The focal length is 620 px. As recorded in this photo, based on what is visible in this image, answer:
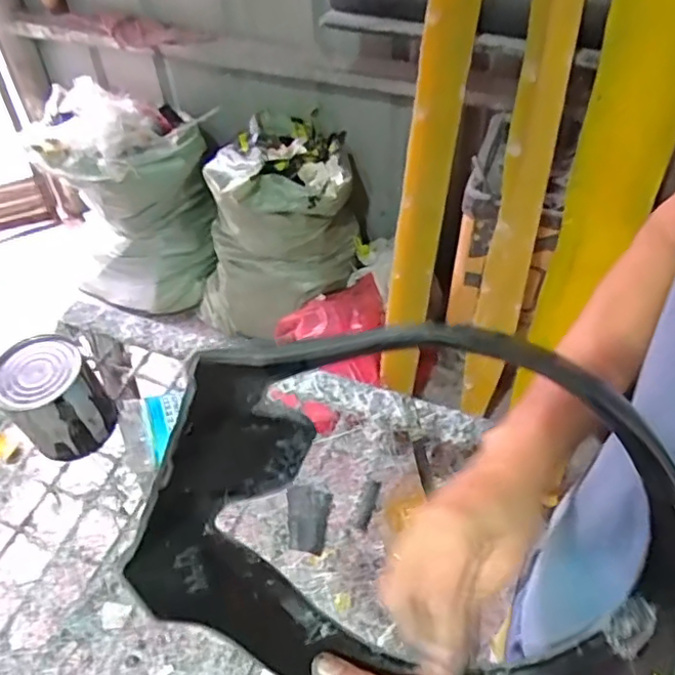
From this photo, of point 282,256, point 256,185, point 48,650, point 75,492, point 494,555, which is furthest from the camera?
point 282,256

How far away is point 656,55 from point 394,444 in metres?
0.78

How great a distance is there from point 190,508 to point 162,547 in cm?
2.4

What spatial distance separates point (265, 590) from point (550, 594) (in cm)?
19.3

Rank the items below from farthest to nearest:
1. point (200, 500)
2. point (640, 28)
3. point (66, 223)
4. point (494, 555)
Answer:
1. point (66, 223)
2. point (640, 28)
3. point (494, 555)
4. point (200, 500)

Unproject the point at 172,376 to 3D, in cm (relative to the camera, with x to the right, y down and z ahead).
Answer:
(-20.5, 5.0, 76.1)

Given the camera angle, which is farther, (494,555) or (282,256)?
(282,256)

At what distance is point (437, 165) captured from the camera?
126.9 cm

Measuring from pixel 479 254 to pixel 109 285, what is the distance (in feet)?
3.74

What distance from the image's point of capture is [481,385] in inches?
58.54

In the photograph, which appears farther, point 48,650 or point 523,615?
point 48,650

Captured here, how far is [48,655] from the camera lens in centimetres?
56.2

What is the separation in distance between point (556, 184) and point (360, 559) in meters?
1.00

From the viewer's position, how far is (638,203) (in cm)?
113.9

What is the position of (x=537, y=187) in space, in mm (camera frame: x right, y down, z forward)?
(376, -280, 1189)

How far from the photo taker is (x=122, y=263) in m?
1.88

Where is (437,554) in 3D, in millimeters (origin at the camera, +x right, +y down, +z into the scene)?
(55, 121, 337)

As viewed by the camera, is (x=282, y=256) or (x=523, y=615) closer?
(x=523, y=615)

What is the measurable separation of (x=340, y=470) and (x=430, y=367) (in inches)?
43.39

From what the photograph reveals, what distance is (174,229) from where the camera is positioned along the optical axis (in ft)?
5.89

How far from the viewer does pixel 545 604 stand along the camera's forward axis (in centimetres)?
40.1

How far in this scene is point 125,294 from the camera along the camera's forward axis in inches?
75.63

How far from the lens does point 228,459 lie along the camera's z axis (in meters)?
0.28
